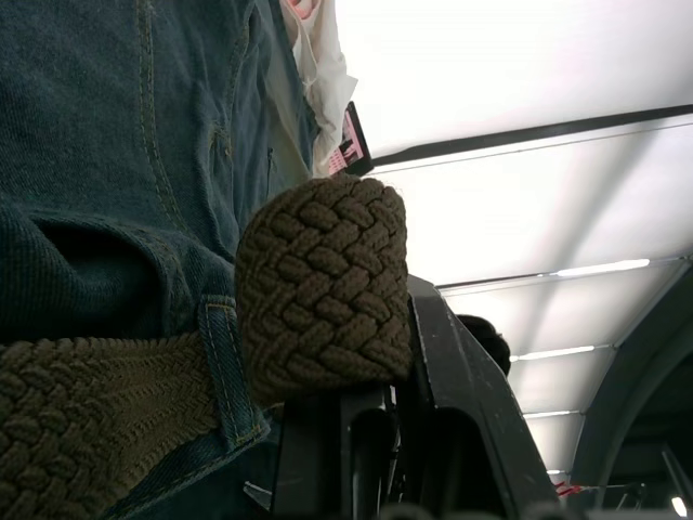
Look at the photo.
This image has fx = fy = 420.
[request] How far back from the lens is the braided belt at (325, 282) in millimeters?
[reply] 66 millimeters
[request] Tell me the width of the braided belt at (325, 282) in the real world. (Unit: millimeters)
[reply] 29 millimeters
